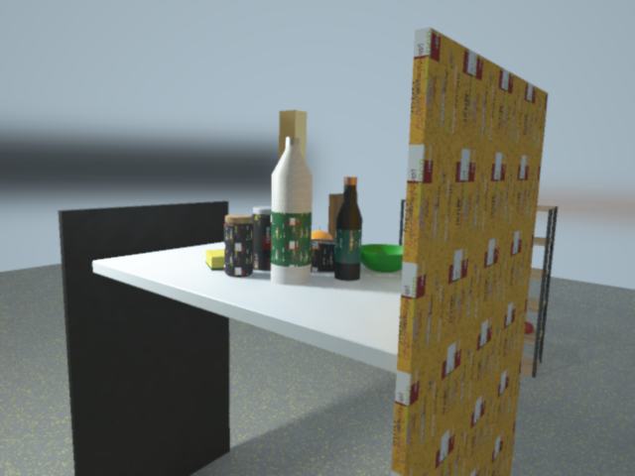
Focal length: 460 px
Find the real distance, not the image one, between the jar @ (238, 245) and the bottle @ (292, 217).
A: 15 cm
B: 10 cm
A
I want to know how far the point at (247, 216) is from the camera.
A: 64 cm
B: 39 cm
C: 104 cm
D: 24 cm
C
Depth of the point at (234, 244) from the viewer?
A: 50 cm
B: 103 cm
B
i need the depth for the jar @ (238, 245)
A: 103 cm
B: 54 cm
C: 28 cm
A
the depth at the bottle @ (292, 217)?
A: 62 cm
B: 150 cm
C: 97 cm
C
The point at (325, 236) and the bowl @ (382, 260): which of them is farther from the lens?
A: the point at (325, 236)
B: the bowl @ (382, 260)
A
